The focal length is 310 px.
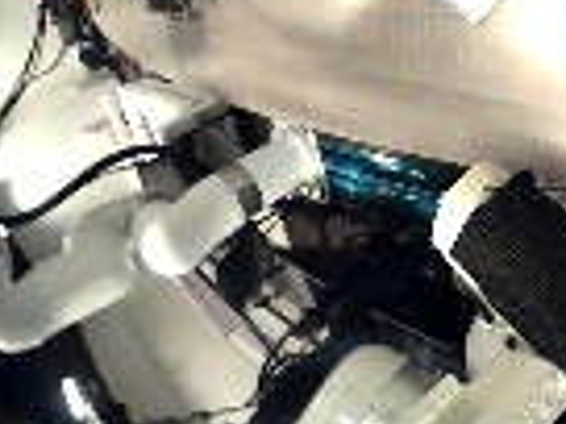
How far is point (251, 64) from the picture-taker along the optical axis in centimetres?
42.0

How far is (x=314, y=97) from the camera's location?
357 mm

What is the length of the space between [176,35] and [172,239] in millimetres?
383

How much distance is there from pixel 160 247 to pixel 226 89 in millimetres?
264

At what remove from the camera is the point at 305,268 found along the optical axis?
523 millimetres

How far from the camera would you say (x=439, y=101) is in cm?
23.2

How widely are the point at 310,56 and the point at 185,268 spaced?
341mm

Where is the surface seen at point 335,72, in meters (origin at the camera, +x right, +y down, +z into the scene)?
(0.048, -0.145, 0.308)

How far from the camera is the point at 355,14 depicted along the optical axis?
0.24 meters

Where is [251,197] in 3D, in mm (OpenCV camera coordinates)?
(-50, -22, 530)

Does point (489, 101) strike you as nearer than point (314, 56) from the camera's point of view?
Yes

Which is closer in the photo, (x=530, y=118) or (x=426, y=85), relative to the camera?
(x=530, y=118)

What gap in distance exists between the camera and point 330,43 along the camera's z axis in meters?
0.29

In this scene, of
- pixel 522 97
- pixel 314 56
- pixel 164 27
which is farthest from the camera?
pixel 164 27

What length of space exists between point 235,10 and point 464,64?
0.32m

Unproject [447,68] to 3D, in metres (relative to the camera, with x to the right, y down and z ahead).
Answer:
(0.126, -0.113, 0.207)

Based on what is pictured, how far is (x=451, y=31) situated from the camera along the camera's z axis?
18.5 centimetres

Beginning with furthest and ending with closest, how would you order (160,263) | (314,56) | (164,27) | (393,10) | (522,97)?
(164,27) > (160,263) > (314,56) > (393,10) > (522,97)

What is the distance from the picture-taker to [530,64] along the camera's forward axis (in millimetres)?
152

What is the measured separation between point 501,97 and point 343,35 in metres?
0.17

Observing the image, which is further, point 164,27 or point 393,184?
point 164,27

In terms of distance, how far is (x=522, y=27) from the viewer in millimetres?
141

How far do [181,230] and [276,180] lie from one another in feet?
0.57
